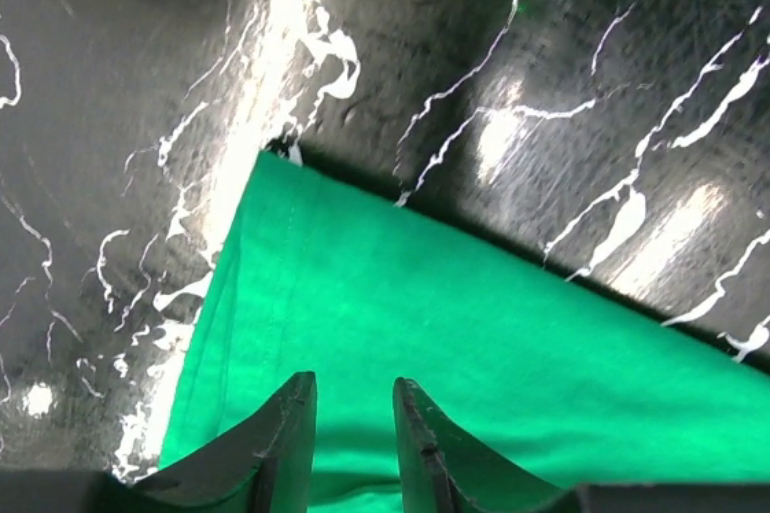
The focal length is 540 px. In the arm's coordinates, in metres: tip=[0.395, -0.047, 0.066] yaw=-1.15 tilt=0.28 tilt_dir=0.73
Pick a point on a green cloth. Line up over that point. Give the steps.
Green cloth: pixel (342, 285)
Going straight down, the gripper lands at: (368, 299)
Gap right in the picture ≈ -0.010 m
Gap up in the picture ≈ 0.005 m
Picture right, in the arm's axes = (cos(yaw), sin(yaw)) = (cos(-1.15), sin(-1.15)) = (0.408, -0.913)
Picture up, in the arm's axes = (-sin(yaw), cos(yaw)) = (0.913, 0.408)
Move = gap right × picture right + gap up × picture up = -0.010 × (0.408, -0.913) + 0.005 × (0.913, 0.408) = (0.000, 0.011) m
Goal = tip + move = (0.395, -0.047) + (0.000, 0.011) = (0.395, -0.036) m
Distance to move = √(0.000² + 0.011²) = 0.011 m
Lined up before moving (within 0.02 m)? 0.011 < 0.02, so yes
